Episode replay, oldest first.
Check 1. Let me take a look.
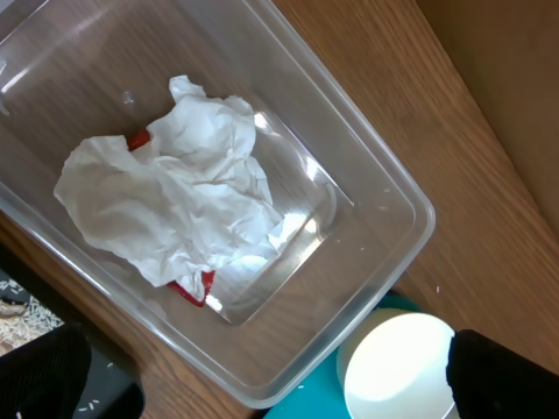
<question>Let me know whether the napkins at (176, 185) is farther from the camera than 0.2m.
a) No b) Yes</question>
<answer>b</answer>
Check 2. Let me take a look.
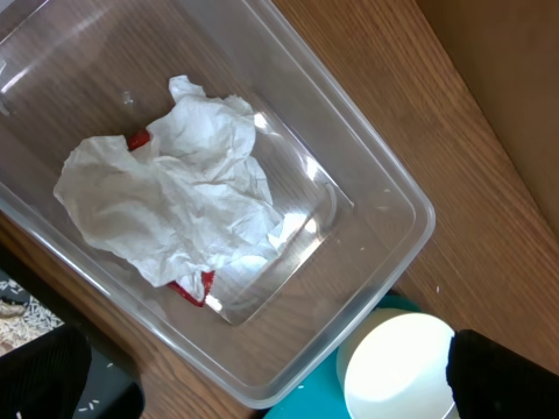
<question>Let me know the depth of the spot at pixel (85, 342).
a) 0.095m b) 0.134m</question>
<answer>a</answer>
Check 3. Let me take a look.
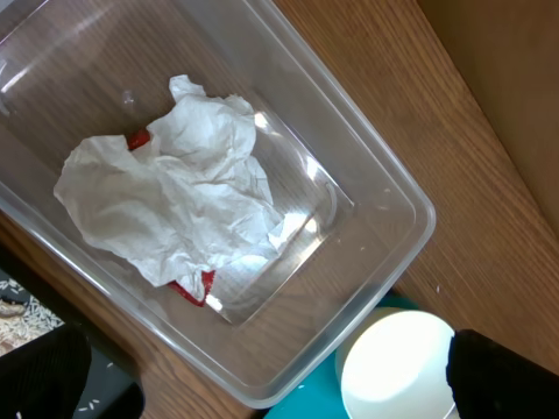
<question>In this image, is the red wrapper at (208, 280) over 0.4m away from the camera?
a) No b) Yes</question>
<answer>a</answer>
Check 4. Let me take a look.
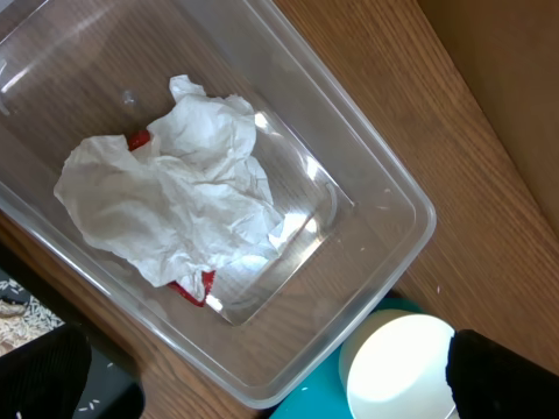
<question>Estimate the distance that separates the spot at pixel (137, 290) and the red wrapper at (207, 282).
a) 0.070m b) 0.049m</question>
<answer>b</answer>
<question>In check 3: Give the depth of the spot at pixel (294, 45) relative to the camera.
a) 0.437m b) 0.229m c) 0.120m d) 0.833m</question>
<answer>b</answer>
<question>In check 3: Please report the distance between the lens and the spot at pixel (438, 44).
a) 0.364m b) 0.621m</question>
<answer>a</answer>
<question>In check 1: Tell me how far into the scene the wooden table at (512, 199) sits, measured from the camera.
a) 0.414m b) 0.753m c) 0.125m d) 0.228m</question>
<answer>a</answer>
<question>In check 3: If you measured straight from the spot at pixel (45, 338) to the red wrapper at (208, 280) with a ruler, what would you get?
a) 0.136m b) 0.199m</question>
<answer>b</answer>
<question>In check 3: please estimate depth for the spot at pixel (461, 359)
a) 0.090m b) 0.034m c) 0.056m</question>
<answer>a</answer>
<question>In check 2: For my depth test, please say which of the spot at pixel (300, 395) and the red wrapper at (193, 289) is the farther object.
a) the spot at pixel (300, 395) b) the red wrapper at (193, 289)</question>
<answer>a</answer>
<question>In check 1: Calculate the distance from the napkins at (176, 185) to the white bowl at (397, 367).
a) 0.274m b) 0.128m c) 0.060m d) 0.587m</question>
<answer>a</answer>
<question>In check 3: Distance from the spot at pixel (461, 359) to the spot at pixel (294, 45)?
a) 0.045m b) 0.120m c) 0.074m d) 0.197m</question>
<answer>d</answer>
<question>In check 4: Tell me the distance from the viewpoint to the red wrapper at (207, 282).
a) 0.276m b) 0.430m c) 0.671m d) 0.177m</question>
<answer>a</answer>
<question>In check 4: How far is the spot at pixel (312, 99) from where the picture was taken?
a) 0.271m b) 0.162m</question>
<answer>a</answer>
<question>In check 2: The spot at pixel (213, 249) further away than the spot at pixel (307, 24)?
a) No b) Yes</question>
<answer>a</answer>
